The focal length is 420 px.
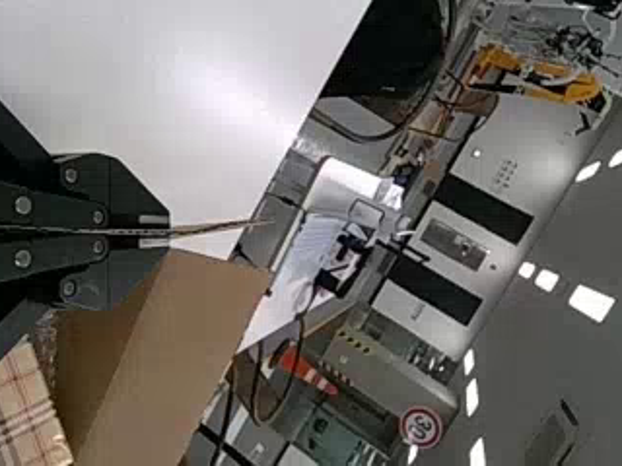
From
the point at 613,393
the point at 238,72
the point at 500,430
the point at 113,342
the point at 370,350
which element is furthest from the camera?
the point at 370,350

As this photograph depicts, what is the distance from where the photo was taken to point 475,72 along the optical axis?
572.0 cm

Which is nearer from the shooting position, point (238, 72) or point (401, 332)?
point (238, 72)

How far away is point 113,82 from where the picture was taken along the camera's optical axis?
302 mm

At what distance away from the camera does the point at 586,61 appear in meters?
3.159

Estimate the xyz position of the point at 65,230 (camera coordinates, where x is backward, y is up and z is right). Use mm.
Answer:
(-138, 1, -78)

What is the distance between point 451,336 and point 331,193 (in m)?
9.277

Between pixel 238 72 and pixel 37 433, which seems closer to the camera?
pixel 37 433

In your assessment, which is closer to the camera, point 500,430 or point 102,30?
point 102,30

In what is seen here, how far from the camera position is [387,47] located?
3.578ft

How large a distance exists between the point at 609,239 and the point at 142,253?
6249 mm

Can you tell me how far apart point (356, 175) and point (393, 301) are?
905.1cm

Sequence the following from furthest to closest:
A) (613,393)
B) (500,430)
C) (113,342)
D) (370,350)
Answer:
1. (370,350)
2. (500,430)
3. (613,393)
4. (113,342)

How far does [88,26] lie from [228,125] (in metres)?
0.174

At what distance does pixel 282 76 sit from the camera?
1.519 feet

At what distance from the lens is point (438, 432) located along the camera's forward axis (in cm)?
450.3

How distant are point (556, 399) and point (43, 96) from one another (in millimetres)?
4859

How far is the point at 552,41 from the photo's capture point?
3.161m

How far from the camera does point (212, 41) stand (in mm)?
355

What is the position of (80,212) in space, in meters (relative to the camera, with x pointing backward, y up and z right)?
(-0.143, 0.007, -0.076)

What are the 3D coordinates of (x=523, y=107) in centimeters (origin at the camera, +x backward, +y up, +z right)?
(-894.1, 277.3, 469.7)

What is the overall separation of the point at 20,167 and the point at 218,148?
308 millimetres

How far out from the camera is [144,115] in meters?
0.339
